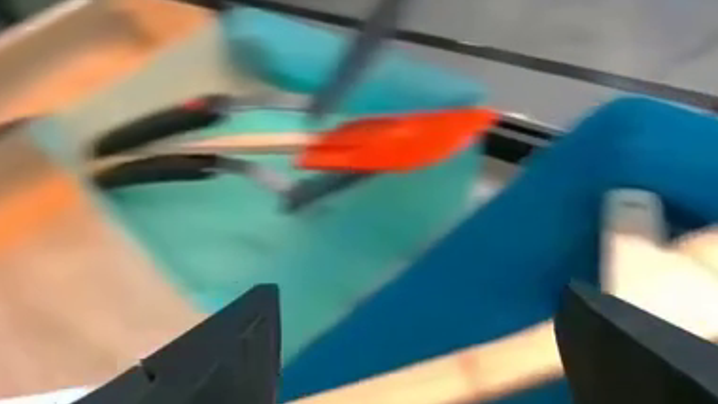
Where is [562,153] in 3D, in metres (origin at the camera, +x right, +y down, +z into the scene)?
(0.095, -0.022, 0.283)

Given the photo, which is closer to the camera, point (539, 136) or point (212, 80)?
point (539, 136)

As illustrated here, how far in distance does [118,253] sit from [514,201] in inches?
10.32

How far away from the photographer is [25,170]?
0.431 m

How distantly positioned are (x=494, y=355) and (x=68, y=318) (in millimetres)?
267

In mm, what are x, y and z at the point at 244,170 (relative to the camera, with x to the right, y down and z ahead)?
(-71, -19, 387)

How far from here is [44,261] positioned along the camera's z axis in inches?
16.24

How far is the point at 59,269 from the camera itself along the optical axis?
0.404m

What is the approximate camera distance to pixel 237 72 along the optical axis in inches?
19.67

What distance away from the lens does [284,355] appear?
30.8 cm

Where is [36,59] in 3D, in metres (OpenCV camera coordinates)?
(-0.312, -0.138, 0.600)

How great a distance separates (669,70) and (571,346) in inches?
80.49

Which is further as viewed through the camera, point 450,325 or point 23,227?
point 23,227

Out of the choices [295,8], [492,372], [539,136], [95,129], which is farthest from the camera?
[295,8]

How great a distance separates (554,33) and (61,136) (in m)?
2.073

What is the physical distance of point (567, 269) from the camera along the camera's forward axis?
0.311m

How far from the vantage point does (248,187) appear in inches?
16.55

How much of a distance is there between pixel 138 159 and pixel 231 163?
0.229ft

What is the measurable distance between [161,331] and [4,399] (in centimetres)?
8.8

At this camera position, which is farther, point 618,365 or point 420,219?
point 420,219

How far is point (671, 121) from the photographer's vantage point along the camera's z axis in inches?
11.13

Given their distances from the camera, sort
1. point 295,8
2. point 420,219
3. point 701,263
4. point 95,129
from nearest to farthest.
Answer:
1. point 701,263
2. point 420,219
3. point 95,129
4. point 295,8

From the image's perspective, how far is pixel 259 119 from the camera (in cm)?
38.2
